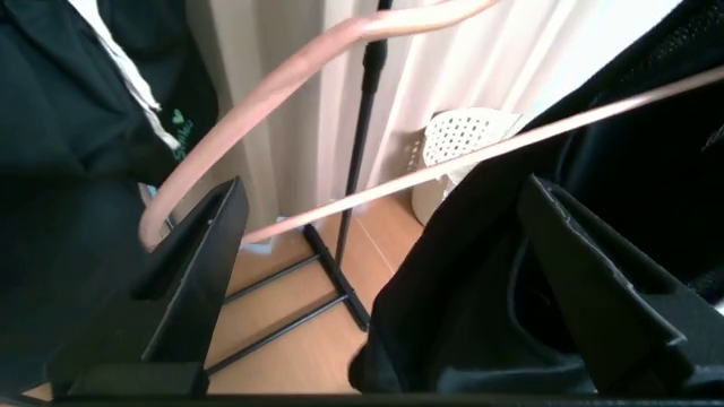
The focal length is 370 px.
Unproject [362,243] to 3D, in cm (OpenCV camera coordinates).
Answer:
(1.5, 14.0, 131.3)

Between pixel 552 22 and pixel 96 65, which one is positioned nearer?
pixel 96 65

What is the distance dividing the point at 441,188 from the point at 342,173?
339mm

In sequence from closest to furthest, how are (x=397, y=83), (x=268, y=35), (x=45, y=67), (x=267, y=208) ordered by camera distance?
(x=45, y=67), (x=268, y=35), (x=397, y=83), (x=267, y=208)

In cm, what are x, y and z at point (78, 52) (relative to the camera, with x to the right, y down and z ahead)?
(-21.7, -11.8, 28.2)

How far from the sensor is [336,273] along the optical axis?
1199mm

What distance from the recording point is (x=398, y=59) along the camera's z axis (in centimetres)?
89.2

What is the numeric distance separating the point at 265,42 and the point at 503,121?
91.8 cm

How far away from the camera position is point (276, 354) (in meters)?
1.064

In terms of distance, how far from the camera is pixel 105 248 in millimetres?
417

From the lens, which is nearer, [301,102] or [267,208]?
[301,102]

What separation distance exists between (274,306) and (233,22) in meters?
0.822

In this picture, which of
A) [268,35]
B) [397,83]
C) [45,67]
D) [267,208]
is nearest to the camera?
[45,67]

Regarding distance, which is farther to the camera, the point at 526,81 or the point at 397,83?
the point at 526,81

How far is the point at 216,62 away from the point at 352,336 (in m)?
0.827

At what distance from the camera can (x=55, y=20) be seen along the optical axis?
26.4 cm

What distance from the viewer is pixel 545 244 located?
5.59 inches

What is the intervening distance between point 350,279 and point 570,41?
43.97 inches

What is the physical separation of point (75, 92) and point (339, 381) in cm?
95.6

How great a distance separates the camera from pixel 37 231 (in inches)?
12.11

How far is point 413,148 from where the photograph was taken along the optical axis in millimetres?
1293

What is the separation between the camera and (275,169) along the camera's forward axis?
3.578ft

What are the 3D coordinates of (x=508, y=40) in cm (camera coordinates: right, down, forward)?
(44.8, -49.2, 108.8)
